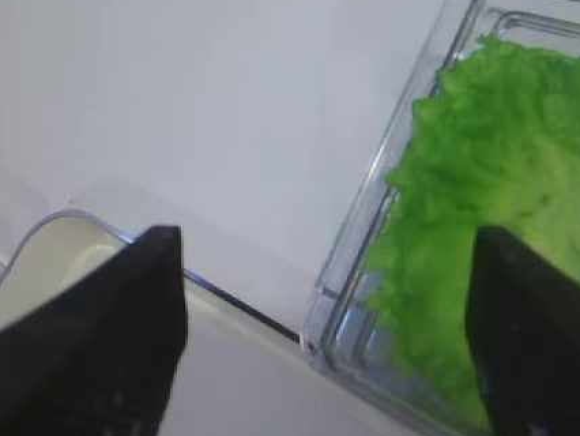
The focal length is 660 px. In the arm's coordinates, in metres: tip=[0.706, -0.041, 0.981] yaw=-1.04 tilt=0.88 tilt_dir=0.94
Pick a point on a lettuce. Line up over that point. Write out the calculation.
Lettuce: pixel (571, 175)
Where the gripper would land: (451, 331)
Error right in the picture ≈ 0.038 m
Error up in the picture ≈ 0.049 m
Picture right, in the arm's axes = (cos(yaw), sin(yaw)) = (cos(-1.04), sin(-1.04)) = (0.506, -0.862)
Picture up, in the arm's axes = (-sin(yaw), cos(yaw)) = (0.862, 0.506)
Move = error right × picture right + error up × picture up = 0.038 × (0.506, -0.862) + 0.049 × (0.862, 0.506) = (0.061, -0.008) m
New position = tip + move = (0.706, -0.041) + (0.061, -0.008) = (0.767, -0.049) m
Distance to move = √(0.061² + (-0.008)²) = 0.062 m
Lined up to begin with (within 0.02 m)? 0.062 ≥ 0.02, so no
